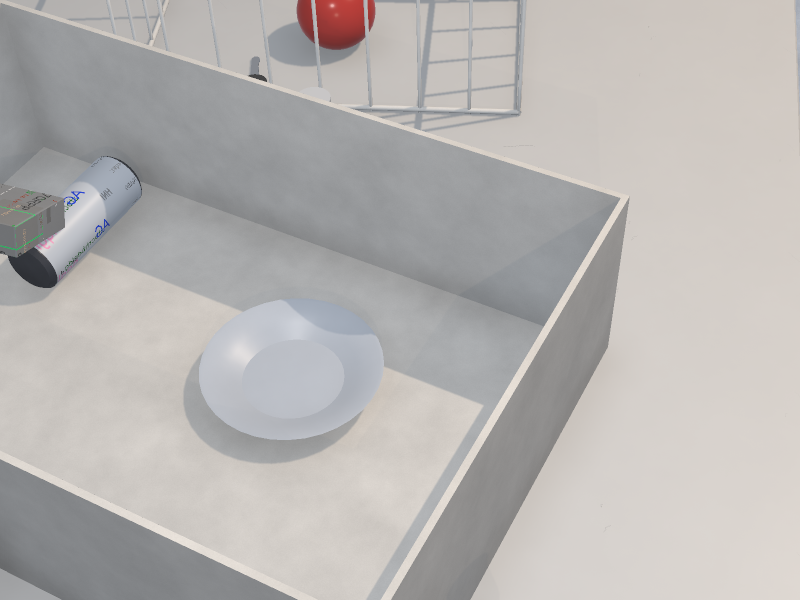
The z-distance from the camera to the can near (82, 220) is 110.8 cm.
The plate near (291, 369) appears at a camera distance of 103.7 cm.
Looking at the point at (721, 270) and the point at (351, 97), what sits nearer the lens is the point at (721, 270).
In camera coordinates, the point at (231, 462) has a depth of 97.9 cm.
